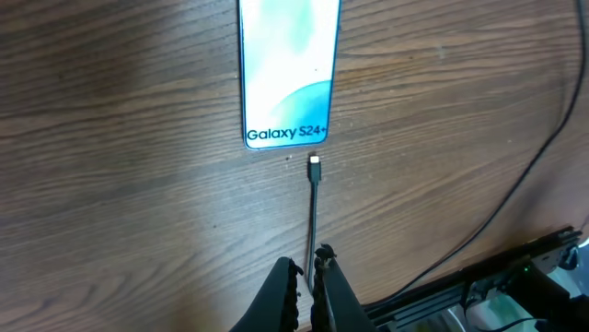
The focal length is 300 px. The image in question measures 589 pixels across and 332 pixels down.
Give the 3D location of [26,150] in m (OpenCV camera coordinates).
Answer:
(-0.189, -0.011, 0.207)

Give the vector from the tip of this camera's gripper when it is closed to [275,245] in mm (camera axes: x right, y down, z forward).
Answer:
(-21, 52, 230)

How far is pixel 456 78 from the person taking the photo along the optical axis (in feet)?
0.97

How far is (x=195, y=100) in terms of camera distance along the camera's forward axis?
0.23m

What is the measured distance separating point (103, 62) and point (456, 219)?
43.2cm

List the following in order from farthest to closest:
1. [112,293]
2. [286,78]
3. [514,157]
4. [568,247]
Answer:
[568,247], [514,157], [112,293], [286,78]

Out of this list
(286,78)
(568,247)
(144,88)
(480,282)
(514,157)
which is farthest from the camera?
(568,247)

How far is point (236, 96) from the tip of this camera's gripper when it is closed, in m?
0.17

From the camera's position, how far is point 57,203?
0.23 metres

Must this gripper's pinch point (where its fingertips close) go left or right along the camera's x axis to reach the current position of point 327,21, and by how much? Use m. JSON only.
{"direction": "right", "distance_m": 0.025}

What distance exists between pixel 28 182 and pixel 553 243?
27.85 inches

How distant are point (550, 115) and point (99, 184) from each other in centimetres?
50.0

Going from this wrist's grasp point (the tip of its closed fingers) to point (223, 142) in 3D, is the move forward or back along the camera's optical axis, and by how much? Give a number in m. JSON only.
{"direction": "forward", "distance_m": 0.156}

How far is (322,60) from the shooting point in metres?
0.24

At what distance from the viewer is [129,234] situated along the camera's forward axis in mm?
263

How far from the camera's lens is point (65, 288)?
26.8 centimetres

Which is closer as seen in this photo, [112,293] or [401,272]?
[112,293]

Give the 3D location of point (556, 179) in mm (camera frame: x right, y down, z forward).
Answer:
(393, 19, 445)

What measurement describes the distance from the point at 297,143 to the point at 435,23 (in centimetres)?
16.1

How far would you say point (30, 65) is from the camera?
0.19 metres

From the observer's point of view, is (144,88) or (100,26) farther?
(144,88)

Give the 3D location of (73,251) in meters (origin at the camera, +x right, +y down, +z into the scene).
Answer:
(-0.191, 0.073, 0.254)

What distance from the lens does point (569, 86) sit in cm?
35.7

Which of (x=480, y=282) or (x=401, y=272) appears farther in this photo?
(x=480, y=282)

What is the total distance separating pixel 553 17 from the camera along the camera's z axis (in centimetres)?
30.0

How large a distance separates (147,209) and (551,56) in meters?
0.44

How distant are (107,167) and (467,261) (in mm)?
507
